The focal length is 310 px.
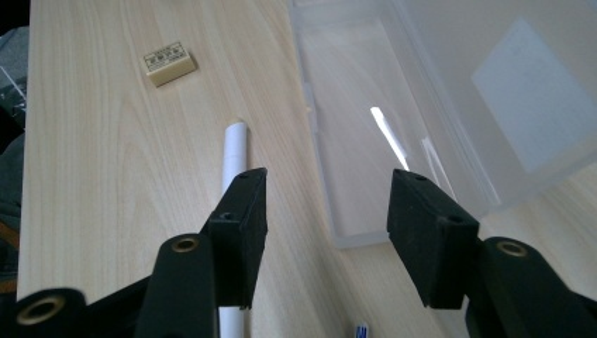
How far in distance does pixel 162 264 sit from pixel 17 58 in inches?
69.04

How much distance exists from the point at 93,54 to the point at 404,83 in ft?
0.787

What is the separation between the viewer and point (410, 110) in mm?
188

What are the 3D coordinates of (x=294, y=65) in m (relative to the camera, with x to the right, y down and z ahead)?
(-0.002, -0.074, 0.216)

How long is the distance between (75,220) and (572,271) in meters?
0.255

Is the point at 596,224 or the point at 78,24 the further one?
the point at 78,24

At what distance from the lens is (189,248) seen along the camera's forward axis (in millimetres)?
66

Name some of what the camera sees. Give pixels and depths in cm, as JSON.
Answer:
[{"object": "eraser", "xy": [169, 66], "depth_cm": 21.1}, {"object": "white pen", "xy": [234, 149], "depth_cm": 17.4}]

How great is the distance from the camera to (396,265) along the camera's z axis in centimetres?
14.6

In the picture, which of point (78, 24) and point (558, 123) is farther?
point (78, 24)

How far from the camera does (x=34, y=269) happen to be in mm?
162

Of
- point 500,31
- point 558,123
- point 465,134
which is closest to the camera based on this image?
point 558,123

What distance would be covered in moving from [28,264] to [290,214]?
5.65 inches

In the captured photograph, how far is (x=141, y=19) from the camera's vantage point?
0.850 ft

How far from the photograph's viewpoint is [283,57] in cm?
22.1

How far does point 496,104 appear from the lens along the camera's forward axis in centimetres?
13.6

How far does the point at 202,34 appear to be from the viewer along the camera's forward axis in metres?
0.242

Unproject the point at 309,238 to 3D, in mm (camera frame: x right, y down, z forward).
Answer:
(6, 35, 157)
